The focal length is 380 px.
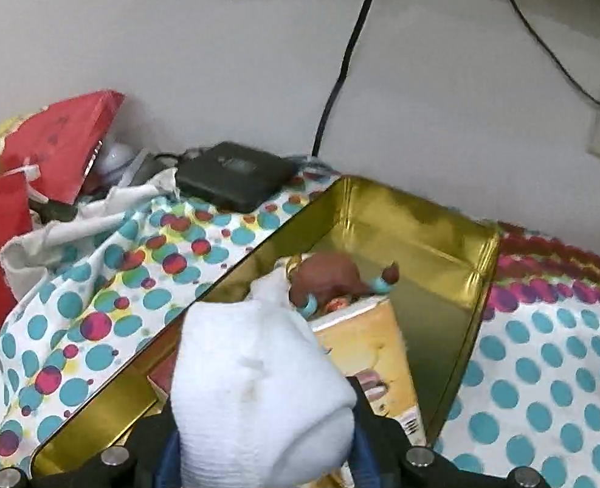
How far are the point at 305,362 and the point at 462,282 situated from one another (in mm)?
253

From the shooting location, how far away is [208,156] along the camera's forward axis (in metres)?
0.421

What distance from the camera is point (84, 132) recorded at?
415 millimetres

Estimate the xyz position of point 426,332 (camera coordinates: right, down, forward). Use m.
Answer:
(0.096, 0.064, 0.263)

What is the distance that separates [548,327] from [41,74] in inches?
30.97

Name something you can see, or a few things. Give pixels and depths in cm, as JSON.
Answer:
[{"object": "yellow box", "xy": [365, 344], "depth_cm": 16.7}, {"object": "brown toy", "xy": [327, 278], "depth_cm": 22.0}, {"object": "white rolled sock", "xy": [255, 400], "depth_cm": 8.1}, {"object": "open gold tin", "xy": [419, 223], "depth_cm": 32.0}]

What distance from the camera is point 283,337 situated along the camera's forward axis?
9.6 centimetres

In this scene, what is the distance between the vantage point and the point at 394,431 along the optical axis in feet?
0.273

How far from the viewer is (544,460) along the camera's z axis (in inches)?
7.02

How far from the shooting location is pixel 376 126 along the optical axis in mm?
391

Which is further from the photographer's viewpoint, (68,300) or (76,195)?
(76,195)

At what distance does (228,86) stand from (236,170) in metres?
0.113

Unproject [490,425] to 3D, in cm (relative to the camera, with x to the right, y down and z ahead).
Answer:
(13.0, 11.5, 20.4)

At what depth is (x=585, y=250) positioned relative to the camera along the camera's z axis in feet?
1.187

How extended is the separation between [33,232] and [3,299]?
91mm

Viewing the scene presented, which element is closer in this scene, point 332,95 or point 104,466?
point 104,466

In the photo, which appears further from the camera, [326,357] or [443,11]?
[443,11]

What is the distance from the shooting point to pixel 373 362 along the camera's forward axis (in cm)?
16.6
